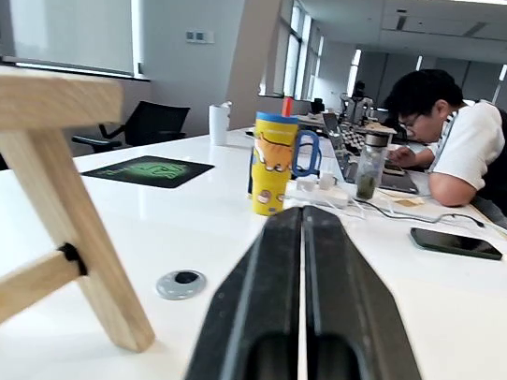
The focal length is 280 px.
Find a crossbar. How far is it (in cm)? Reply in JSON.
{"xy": [28, 286], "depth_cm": 17.2}
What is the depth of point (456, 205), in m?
0.823
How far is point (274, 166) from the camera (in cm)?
55.1
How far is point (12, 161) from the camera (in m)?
0.172
